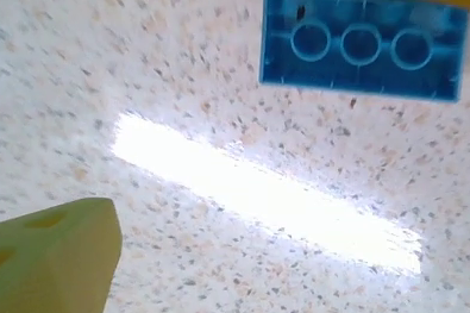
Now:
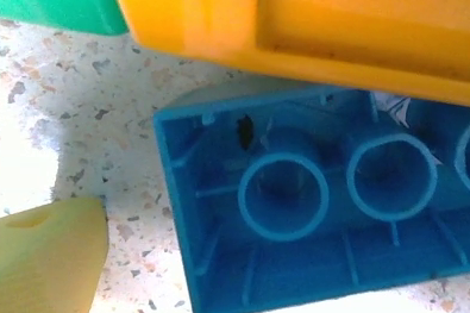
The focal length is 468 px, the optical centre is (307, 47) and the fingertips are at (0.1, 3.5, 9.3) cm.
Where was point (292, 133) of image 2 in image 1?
[318, 18]
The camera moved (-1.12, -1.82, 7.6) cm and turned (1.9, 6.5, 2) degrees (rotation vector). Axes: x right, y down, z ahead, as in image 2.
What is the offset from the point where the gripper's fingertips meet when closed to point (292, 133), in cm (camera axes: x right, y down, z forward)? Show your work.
Same point in image 1: (318, 18)
Lens distortion: small
Without the rotation = (318, 18) rotated by (-1.9, -6.5, -2) degrees = (264, 34)
Parallax in y = 34 − 133 = -99 px
Pixels from centre = 34 − 47 = -13 px
Depth = (focal length × move down − pixels from centre × move ahead) / parallax = (468 × (-1.82) − (-13) × 7.6) / (-99) = (-851.76 − (-98.8)) / (-99) = -752.96 / (-99) = 7.6 cm
Right of the camera = (x − centre x) × depth / focal length = (292 − 307) × 7.6 / 468 = -0.2 cm
Down from the camera = (y − centre y) × depth / focal length = (133 − 47) × 7.6 / 468 = 1.4 cm
Offset = (right, down, depth) − fingertips = (-0.2, 1.4, 7.6) − (0.1, 3.5, 9.3) = (-0.3, -2.1, -1.7) cm
Would the fingertips close on that exact spot? no
